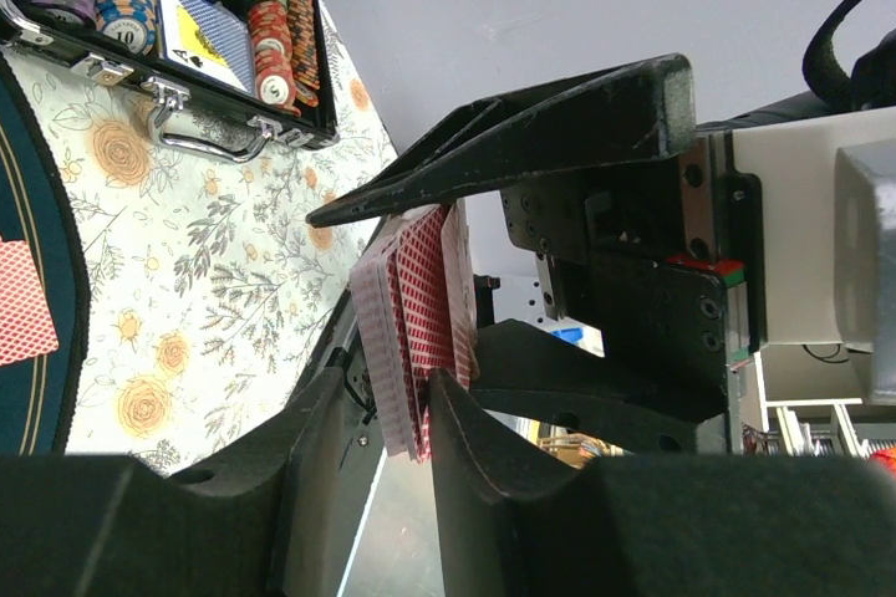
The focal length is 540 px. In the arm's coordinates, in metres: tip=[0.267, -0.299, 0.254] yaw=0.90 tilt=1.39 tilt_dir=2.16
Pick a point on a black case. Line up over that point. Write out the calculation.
Black case: at (75, 46)
Spot straight below the gripper: (386, 371)
Gap right in the picture ≈ -0.014 m
Gap up in the picture ≈ 0.208 m
Picture right, in the arm's axes = (cos(yaw), sin(yaw)) = (cos(0.90), sin(0.90)) = (0.622, 0.783)
Picture up, in the arm's axes = (-sin(yaw), cos(yaw)) = (-0.783, 0.622)
Move = gap right × picture right + gap up × picture up = -0.014 × (0.622, 0.783) + 0.208 × (-0.783, 0.622) = (-0.172, 0.118) m
New position = tip + move = (0.267, -0.299) + (-0.172, 0.118) = (0.095, -0.181) m
Distance to move = √((-0.172)² + 0.118²) = 0.209 m
Already lined up (within 0.02 m)? 0.209 ≥ 0.02, so no
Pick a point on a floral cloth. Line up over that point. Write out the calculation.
Floral cloth: at (218, 276)
Spot straight below the gripper: (386, 371)
Gap right in the picture ≈ 0.140 m (as if seen from straight overhead; perspective puts the point's pixel left of the landing spot)
Gap up in the picture ≈ 0.129 m
Picture right, in the arm's axes = (cos(yaw), sin(yaw)) = (cos(0.90), sin(0.90)) = (0.622, 0.783)
Picture up, in the arm's axes = (-sin(yaw), cos(yaw)) = (-0.783, 0.622)
Move = gap right × picture right + gap up × picture up = 0.140 × (0.622, 0.783) + 0.129 × (-0.783, 0.622) = (-0.014, 0.190) m
New position = tip + move = (0.267, -0.299) + (-0.014, 0.190) = (0.253, -0.109) m
Distance to move = √((-0.014)² + 0.190²) = 0.191 m
Already lined up (within 0.02 m)? 0.191 ≥ 0.02, so no
